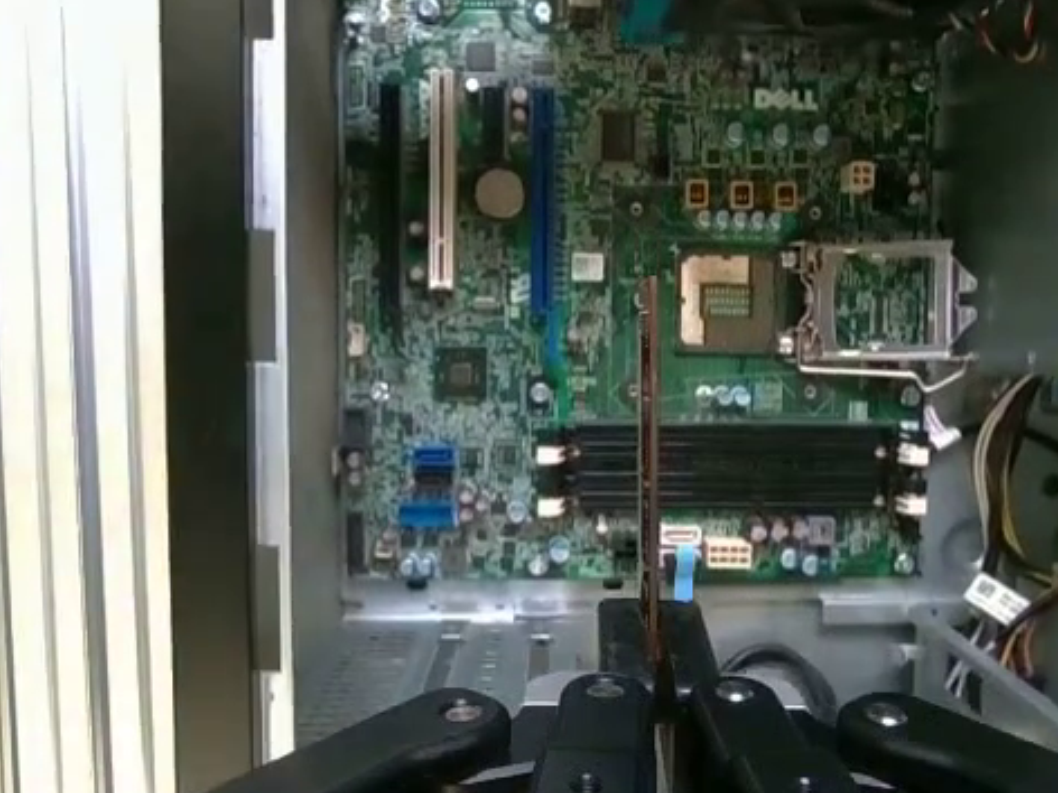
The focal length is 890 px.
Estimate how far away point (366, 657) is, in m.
0.336
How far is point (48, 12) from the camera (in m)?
0.361
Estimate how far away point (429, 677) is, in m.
0.318
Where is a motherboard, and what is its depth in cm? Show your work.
Position in the image: (548, 148)
Edge pixels: (341, 269), (935, 269)
Apparent size = 935 - 341 = 594 px
Actual size ≈ 24.6 cm
Distance = focal length × actual size / apparent size = 890 × 24.6 / 594 = 36.9 cm
